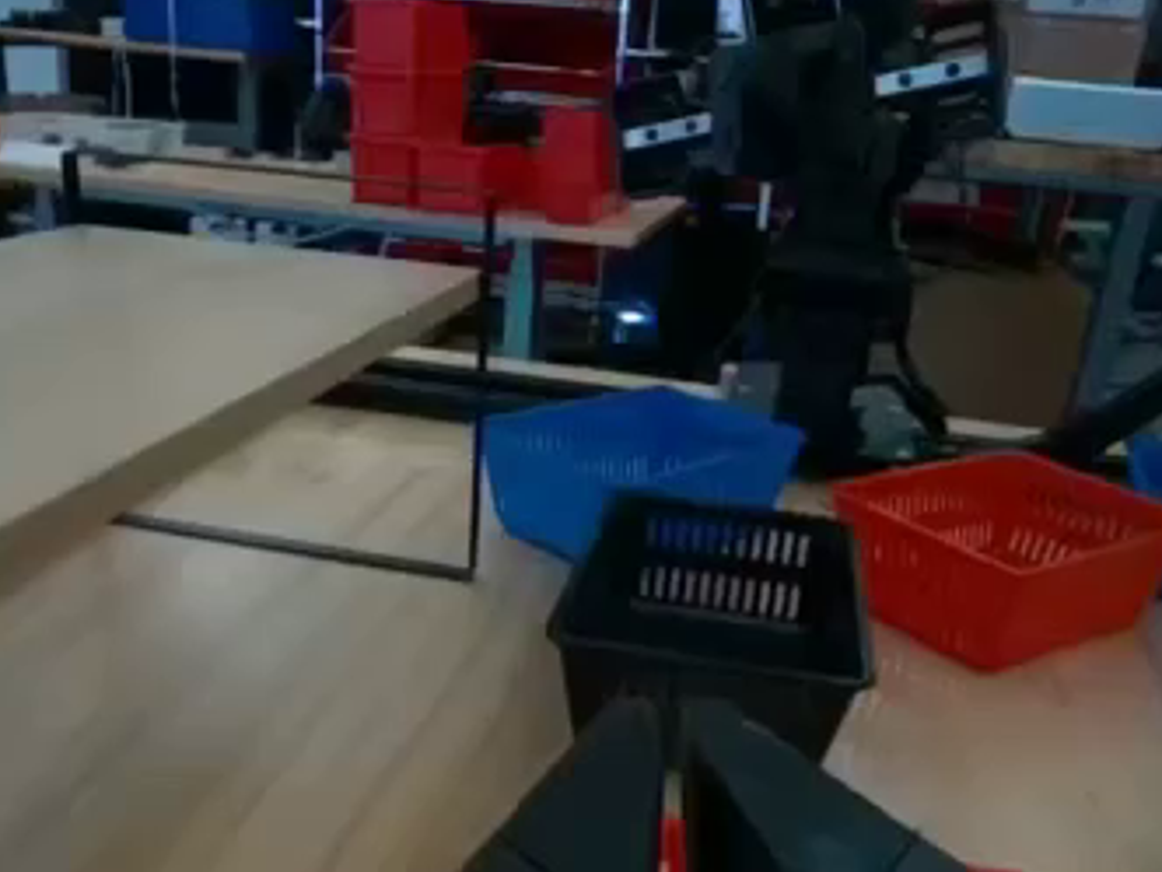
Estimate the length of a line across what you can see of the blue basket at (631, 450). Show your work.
Physical span: about 16.2 cm
Edge pixels: (496, 496), (798, 435)
Span in pixels = sqrt((798 - 496)^2 + (496 - 435)^2) = 308 px
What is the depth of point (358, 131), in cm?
217.9
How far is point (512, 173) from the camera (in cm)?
218.9
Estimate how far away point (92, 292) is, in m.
0.40
